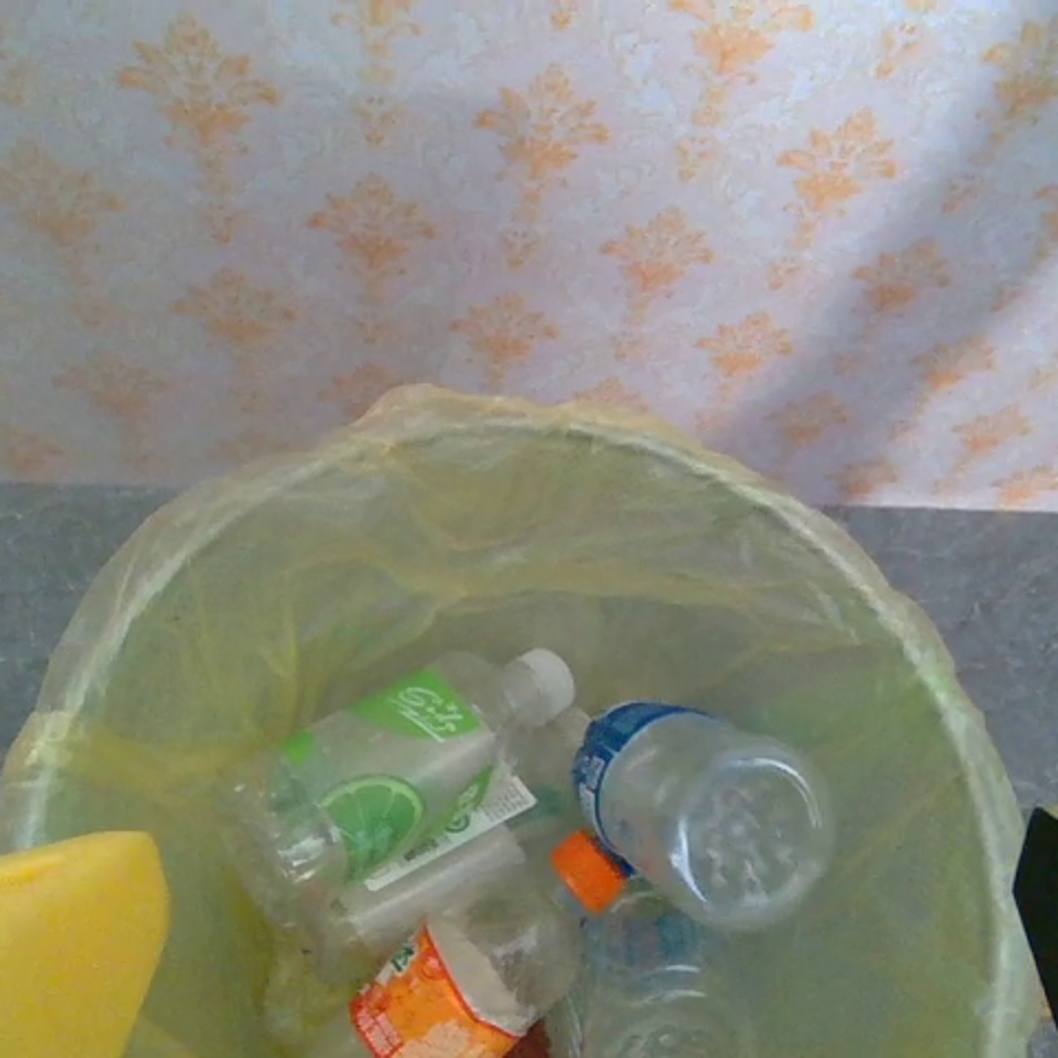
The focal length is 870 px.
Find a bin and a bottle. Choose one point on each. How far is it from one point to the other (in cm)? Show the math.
Bin: at (494, 527), depth ≈ 32.6 cm
Bottle: at (715, 810), depth ≈ 28.0 cm
Offset in the image plane ≈ 11.9 cm
Depth offset = 32.6 - 28.0 = 4.6 cm
Distance = √(offset in the image plane² + depth offset²) = √(11.9² + 4.6²) = 12.8 cm
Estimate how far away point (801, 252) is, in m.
0.455
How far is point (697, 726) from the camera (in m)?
0.307
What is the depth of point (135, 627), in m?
0.233
